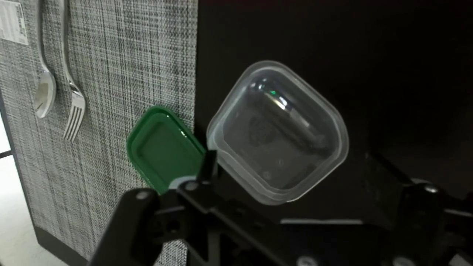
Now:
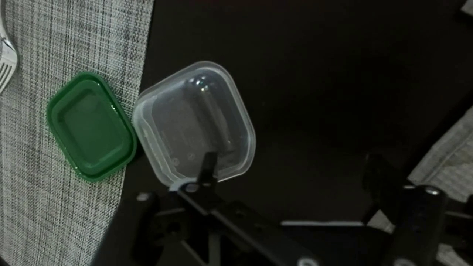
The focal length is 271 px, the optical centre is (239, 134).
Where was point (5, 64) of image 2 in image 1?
[76, 107]
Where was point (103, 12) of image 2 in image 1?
[151, 51]
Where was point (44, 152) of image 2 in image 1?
[118, 180]
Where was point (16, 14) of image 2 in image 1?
[77, 62]
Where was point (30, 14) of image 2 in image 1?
[89, 60]
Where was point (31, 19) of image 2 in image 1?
[90, 65]
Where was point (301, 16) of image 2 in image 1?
[357, 30]
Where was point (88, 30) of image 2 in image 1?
[141, 69]
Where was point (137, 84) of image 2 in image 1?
[191, 115]
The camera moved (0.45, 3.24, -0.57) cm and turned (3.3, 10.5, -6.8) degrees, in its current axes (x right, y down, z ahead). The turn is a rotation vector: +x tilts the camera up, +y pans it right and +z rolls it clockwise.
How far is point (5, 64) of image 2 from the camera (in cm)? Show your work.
In image 1: (76, 107)
Lens distortion: small
Corrected for the turn = (76, 107) rotated by (-3.3, -10.5, 6.8) degrees = (5, 95)
Disparity in y = 95 − 64 = 31 px
Pixels from centre = 95 − 134 = -39 px
Depth = (focal length × move down − pixels from centre × move ahead) ÷ disparity = (271 × 3.24 − (-39) × (-0.57)) ÷ 31 = (878.04 − 22.23) ÷ 31 = 855.81 ÷ 31 = 27.6 cm
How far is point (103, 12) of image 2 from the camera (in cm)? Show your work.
In image 1: (151, 51)
Lens distortion: small
Corrected for the turn = (151, 51) rotated by (-3.3, -10.5, 6.8) degrees = (105, 49)
Disparity in y = 49 − 12 = 37 px
Pixels from centre = 49 − 134 = -85 px
Depth = (focal length × move down − pixels from centre × move ahead) ÷ disparity = (271 × 3.24 − (-85) × (-0.57)) ÷ 37 = (878.04 − 48.45) ÷ 37 = 829.59 ÷ 37 = 22.4 cm
